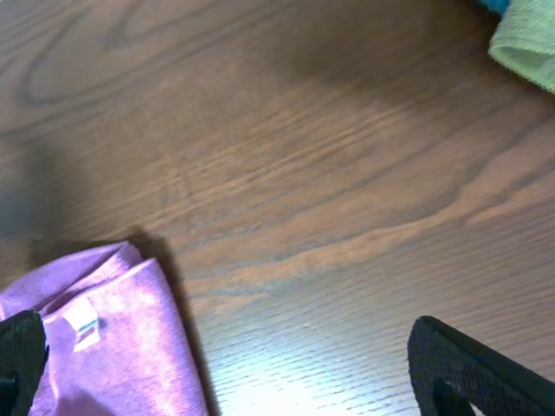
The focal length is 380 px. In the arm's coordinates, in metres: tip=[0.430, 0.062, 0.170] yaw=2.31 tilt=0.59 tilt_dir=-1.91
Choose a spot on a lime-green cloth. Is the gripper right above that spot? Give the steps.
Lime-green cloth: at (544, 42)
Where the gripper would land: (301, 277)
Offset right in the picture: about 0.138 m
Offset up in the picture: about 0.137 m
Picture right, in the arm's axes = (cos(yaw), sin(yaw)) = (cos(2.31), sin(2.31)) = (-0.674, 0.739)
Picture up, in the arm's axes = (-sin(yaw), cos(yaw)) = (-0.739, -0.674)
Move = offset right * picture right + offset up * picture up = 0.138 * (-0.674, 0.739) + 0.137 * (-0.739, -0.674) = (-0.194, 0.010) m
New position = tip + move = (0.430, 0.062) + (-0.194, 0.010) = (0.236, 0.072) m
Distance to move = sqrt((-0.194)^2 + 0.010^2) = 0.194 m
Lined up (within 0.02 m)? 0.194 >= 0.02, so no
